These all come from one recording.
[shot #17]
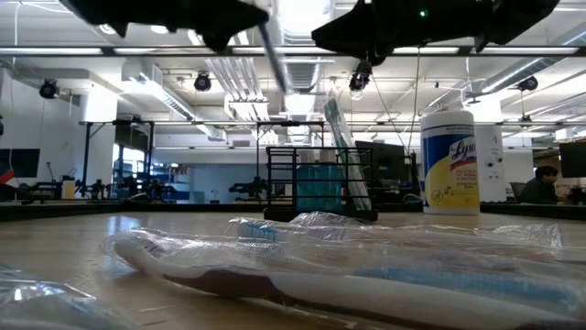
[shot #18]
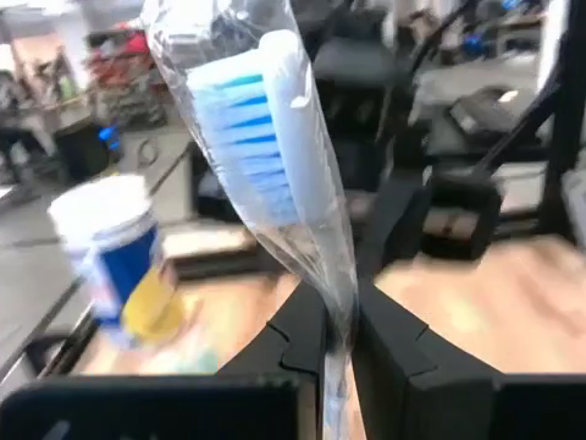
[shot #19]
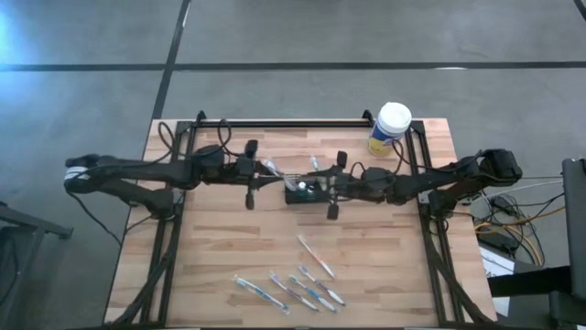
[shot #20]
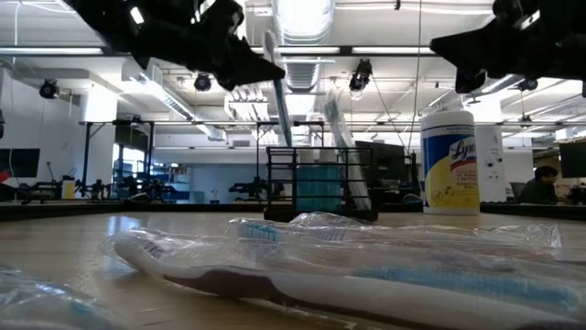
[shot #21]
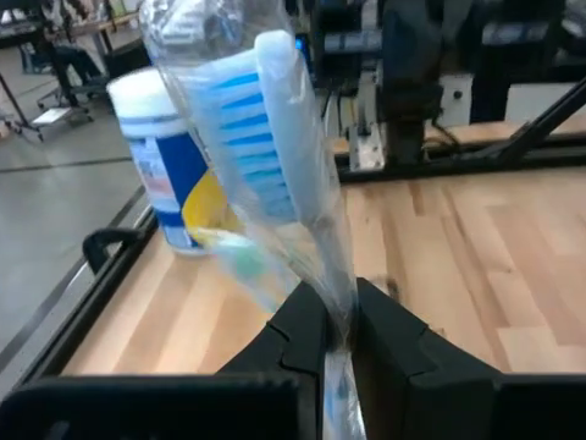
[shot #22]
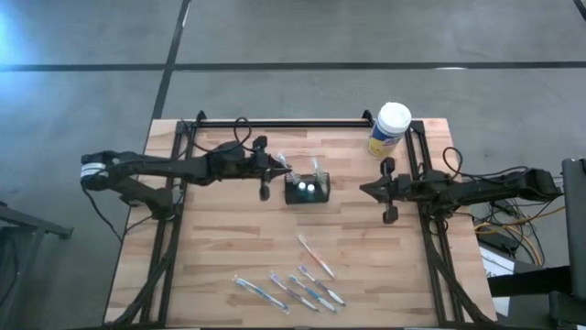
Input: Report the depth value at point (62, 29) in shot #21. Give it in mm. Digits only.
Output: 3477
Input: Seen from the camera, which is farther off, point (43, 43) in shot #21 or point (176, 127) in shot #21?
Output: point (43, 43) in shot #21
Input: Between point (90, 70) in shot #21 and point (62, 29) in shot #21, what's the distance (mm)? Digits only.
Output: 383
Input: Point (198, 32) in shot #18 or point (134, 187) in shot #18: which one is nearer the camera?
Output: point (198, 32) in shot #18
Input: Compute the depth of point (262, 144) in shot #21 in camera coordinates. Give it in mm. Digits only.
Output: 80
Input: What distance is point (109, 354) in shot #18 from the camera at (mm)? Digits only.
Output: 535
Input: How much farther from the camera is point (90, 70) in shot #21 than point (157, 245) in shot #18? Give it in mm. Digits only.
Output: 3210
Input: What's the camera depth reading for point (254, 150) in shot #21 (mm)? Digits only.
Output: 81
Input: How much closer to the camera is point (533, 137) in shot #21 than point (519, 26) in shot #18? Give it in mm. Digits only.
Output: 3534
